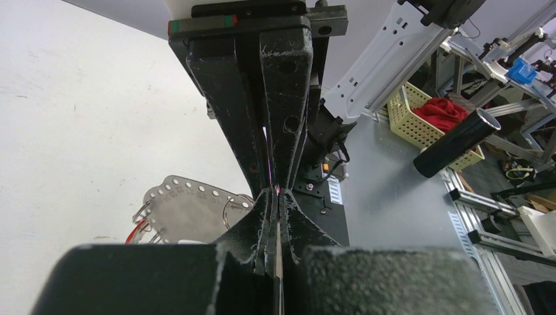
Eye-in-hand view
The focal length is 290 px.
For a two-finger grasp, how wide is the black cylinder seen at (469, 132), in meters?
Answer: 0.063 m
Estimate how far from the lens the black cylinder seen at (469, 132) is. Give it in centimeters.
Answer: Close to 67.7 cm.
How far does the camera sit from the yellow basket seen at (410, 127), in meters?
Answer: It's roughly 0.829 m from the lens.
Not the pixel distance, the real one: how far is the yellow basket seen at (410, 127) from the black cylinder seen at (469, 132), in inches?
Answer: I'd say 6.8 in.
